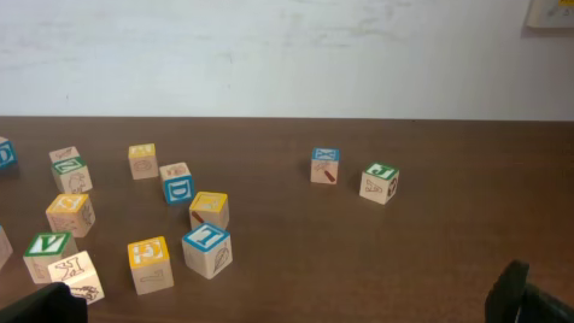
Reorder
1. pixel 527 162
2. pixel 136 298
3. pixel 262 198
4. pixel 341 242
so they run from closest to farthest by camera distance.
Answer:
pixel 136 298 < pixel 341 242 < pixel 262 198 < pixel 527 162

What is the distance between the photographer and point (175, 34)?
57.4 cm

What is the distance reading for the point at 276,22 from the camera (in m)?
0.567

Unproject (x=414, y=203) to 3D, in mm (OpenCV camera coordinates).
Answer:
(138, 45, 434)

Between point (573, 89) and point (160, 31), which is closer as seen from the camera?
point (160, 31)

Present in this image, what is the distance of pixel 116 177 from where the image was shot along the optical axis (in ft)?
1.541

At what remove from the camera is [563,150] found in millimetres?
552

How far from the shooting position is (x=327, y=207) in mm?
424

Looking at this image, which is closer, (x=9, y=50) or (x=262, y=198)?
(x=262, y=198)

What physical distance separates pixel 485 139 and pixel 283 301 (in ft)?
1.378

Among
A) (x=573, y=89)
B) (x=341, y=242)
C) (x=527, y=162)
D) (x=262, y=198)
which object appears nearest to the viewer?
(x=341, y=242)

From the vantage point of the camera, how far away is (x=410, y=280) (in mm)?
335

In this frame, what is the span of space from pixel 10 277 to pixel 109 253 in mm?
82

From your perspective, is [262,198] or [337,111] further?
[337,111]

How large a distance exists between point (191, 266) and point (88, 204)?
0.441 ft

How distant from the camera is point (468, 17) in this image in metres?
0.566

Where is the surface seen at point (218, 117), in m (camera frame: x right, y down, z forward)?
(-0.112, -0.072, 0.639)

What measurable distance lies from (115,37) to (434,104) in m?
0.504

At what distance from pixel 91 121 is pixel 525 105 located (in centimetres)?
69.6

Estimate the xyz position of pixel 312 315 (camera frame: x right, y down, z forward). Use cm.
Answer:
(2.0, 11.8, 30.0)

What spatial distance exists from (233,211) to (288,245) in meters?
0.078

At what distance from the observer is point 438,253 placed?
0.365 m

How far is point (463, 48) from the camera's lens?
588 mm
